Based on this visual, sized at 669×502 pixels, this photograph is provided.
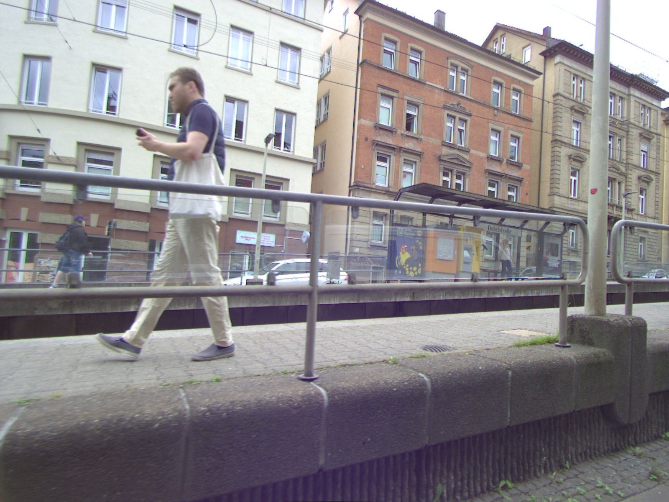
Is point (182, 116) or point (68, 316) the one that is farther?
point (68, 316)

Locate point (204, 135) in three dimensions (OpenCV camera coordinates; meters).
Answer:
(-0.75, -0.64, 2.37)

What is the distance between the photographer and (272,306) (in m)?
10.8

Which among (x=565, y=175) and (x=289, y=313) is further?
(x=565, y=175)

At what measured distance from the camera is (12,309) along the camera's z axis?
774cm

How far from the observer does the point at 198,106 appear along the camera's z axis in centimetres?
239

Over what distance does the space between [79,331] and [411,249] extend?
991 centimetres

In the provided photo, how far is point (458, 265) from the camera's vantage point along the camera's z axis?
14656mm

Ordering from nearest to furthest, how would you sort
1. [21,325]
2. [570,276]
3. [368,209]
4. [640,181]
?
1. [570,276]
2. [21,325]
3. [368,209]
4. [640,181]

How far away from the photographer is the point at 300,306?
11.1m

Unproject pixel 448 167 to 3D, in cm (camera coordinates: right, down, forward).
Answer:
(750, -526, 2699)

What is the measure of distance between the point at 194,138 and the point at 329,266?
10.3m

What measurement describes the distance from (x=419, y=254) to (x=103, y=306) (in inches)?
382

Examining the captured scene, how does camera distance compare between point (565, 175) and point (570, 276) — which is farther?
point (565, 175)

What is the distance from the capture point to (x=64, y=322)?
867cm

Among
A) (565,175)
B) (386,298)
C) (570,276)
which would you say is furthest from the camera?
(565,175)

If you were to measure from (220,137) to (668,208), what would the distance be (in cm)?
4930

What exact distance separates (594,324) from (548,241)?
1637 centimetres

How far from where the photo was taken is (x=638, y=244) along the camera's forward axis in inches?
1456

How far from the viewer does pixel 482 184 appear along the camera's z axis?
2812 cm

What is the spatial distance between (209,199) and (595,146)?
2887 millimetres

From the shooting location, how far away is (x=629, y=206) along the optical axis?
36337 mm

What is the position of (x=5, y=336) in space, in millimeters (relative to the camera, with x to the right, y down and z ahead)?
(-6589, 1639, 8248)
